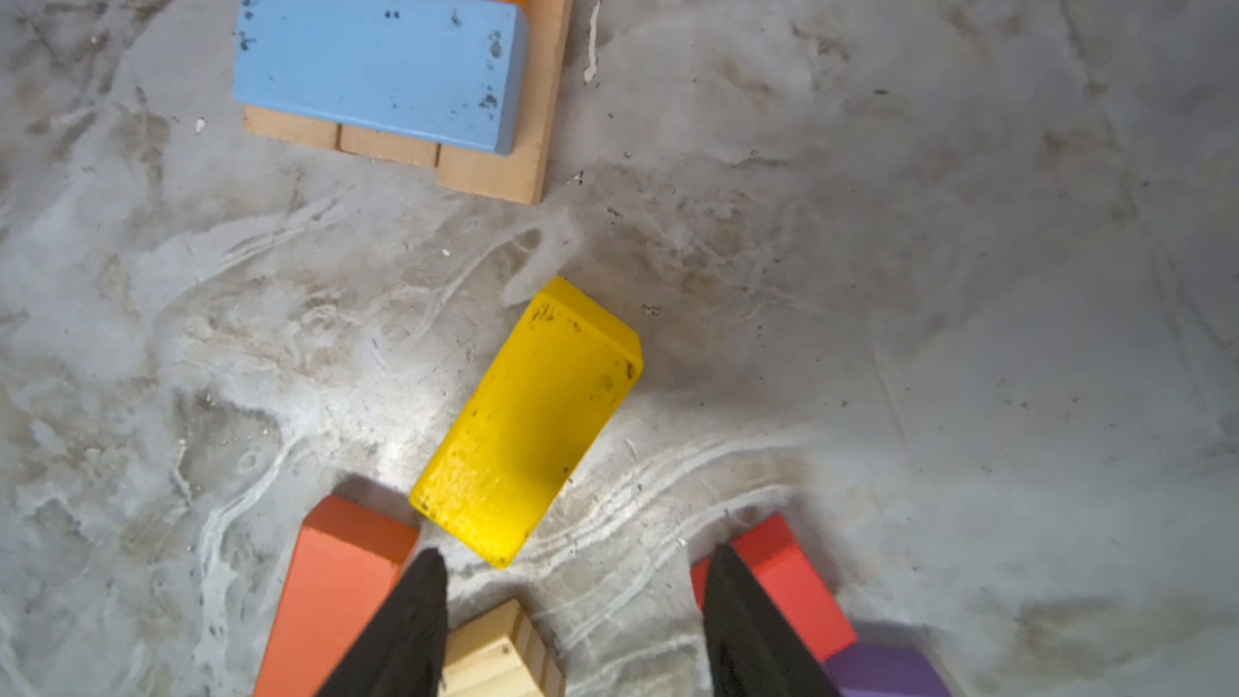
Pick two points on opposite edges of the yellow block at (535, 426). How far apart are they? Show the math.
Physical span ≈ 2.8 cm
Edge pixels: (478, 387), (580, 458)
Span in the image = sqrt((580 - 478)^2 + (458 - 387)^2) = 124 px
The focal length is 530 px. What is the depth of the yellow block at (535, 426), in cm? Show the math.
Depth = focal length * physical span / span in the image = 530 * 2.8 / 124 = 12.0 cm
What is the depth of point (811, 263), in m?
0.139
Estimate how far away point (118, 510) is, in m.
0.163
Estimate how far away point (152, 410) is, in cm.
15.8
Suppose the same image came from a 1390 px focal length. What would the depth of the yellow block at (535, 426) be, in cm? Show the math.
Depth = focal length * physical span / span in the image = 1390 * 2.8 / 124 = 31.4 cm
